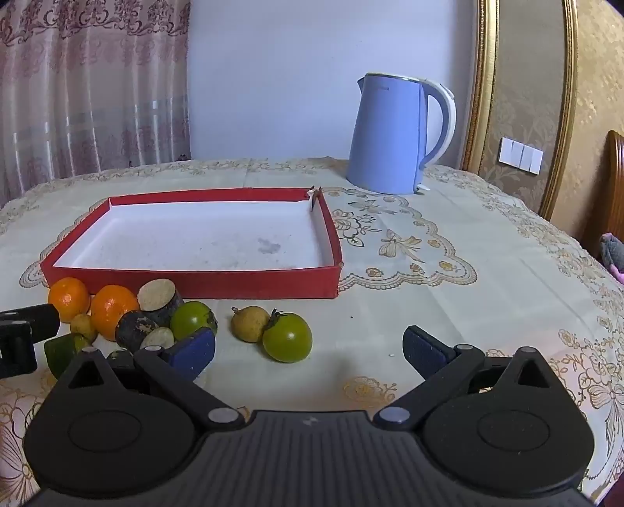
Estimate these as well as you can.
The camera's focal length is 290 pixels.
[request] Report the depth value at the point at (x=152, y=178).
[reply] about 543mm
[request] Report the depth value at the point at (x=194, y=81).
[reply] about 1119mm
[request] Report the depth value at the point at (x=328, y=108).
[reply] about 1057mm
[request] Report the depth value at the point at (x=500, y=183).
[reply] about 850mm
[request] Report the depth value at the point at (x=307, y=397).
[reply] about 176mm
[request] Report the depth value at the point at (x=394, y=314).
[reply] about 251mm
